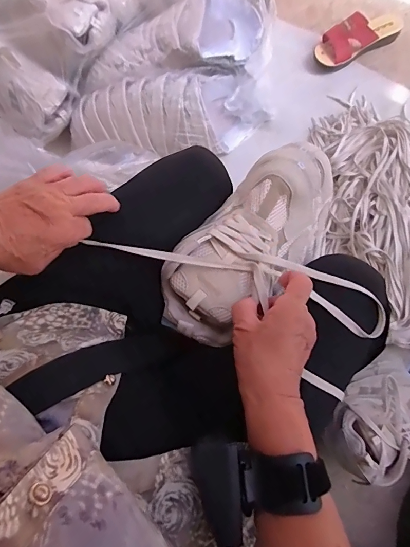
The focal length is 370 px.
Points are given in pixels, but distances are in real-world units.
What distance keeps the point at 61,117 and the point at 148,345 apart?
0.65 meters

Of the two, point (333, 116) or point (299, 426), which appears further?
point (333, 116)

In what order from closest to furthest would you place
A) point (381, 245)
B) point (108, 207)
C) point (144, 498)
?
point (144, 498) < point (108, 207) < point (381, 245)

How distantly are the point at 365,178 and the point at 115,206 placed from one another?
1.956 ft

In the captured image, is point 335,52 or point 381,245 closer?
point 381,245

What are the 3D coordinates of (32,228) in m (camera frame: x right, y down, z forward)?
(-0.146, -0.038, 0.310)

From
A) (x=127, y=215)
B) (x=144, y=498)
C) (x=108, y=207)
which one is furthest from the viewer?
(x=127, y=215)

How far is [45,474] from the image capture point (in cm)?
17.9

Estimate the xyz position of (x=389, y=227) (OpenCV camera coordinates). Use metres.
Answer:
(0.364, -0.091, 0.726)

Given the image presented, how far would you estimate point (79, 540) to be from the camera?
17.4 centimetres

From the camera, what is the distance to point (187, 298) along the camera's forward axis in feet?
1.26

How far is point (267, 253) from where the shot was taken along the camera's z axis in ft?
1.25

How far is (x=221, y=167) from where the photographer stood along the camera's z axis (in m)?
0.45

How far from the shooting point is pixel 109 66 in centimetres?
80.2

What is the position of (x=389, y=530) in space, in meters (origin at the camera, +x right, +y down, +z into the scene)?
(0.348, 0.485, 0.693)

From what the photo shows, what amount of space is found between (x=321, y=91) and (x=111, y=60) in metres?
0.50

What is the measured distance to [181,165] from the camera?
1.445 feet

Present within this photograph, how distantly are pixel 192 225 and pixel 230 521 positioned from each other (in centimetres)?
28.3

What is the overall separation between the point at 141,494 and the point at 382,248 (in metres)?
0.64

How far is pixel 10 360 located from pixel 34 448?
12.3 centimetres

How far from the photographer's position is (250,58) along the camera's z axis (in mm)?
804

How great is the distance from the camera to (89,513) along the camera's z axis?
0.593 feet

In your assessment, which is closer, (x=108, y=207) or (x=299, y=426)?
(x=299, y=426)
